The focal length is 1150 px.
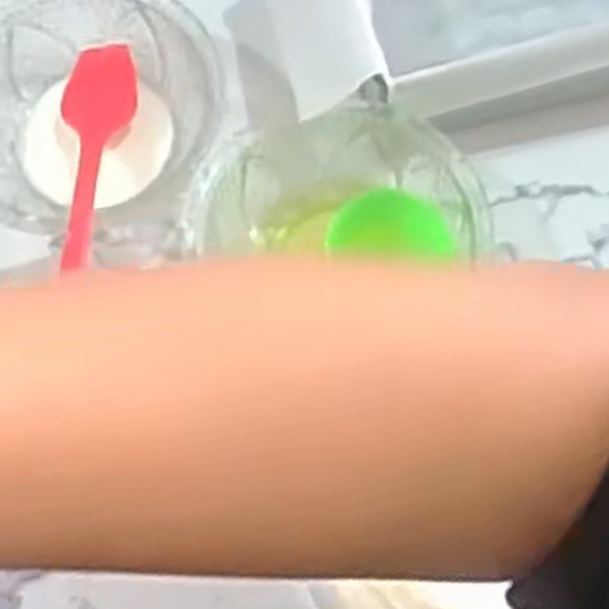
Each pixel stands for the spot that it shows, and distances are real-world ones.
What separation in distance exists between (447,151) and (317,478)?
285 mm

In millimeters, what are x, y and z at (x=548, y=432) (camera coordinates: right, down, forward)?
(44, 23, 208)

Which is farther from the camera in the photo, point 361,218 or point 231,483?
point 361,218

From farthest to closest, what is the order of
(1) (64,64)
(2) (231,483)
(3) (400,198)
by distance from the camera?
(1) (64,64) → (3) (400,198) → (2) (231,483)

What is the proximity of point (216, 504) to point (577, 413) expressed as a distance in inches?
2.62

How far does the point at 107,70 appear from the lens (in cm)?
52.4

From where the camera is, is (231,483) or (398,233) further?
(398,233)

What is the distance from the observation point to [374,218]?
0.475m

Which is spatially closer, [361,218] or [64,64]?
[361,218]

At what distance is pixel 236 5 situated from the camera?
545 millimetres

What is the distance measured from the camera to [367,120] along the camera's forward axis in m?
0.496

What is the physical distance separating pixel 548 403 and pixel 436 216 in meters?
0.264

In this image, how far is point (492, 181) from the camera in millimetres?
514

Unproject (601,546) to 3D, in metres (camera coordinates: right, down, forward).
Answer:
(0.054, 0.044, 0.212)

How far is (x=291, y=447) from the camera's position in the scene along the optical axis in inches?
8.29

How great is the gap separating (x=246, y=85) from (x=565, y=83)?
0.153 m

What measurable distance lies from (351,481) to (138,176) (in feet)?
1.080

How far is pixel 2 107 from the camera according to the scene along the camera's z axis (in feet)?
1.709

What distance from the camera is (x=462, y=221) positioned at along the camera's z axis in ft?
1.553

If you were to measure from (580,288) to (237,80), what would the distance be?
13.62 inches

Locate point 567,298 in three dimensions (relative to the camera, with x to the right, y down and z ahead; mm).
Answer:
(52, -1, 224)

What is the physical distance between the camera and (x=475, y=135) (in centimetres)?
50.1

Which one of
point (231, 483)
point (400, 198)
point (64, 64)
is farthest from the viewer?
point (64, 64)
